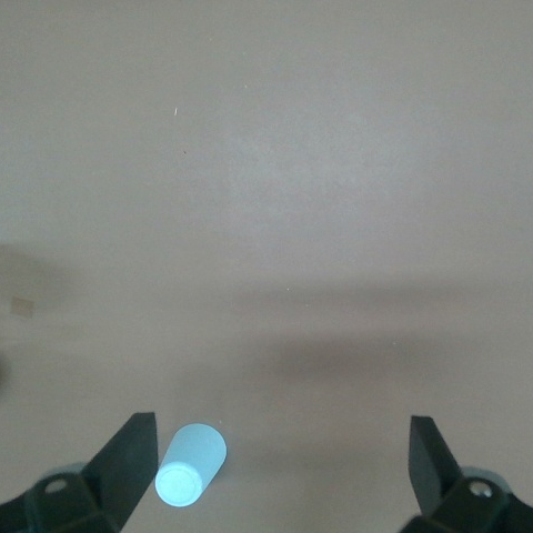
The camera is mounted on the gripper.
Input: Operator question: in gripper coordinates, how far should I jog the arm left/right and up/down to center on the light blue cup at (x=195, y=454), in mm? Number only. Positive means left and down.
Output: (+132, +206)
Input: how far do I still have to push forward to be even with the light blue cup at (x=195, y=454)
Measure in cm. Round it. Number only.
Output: 33
